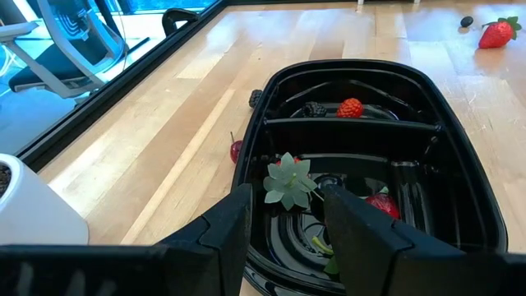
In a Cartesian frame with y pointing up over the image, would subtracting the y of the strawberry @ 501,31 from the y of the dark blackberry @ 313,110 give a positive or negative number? negative
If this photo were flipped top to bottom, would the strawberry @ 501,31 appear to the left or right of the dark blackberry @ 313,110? right
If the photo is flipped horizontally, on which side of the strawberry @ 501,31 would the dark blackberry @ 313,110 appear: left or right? right
